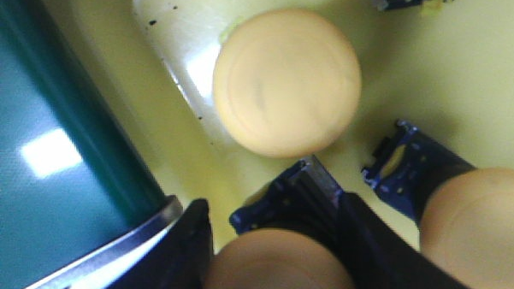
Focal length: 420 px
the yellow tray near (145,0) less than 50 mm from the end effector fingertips No.
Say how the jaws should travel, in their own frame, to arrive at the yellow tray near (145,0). 56 mm left, 54 mm up and 82 mm forward.
